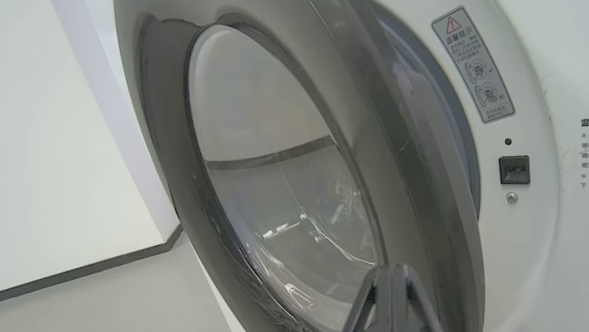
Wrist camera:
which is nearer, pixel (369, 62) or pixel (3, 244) pixel (369, 62)
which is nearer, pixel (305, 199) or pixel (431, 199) pixel (431, 199)
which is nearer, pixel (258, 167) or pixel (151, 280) pixel (258, 167)
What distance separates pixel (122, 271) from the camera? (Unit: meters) 1.907 m
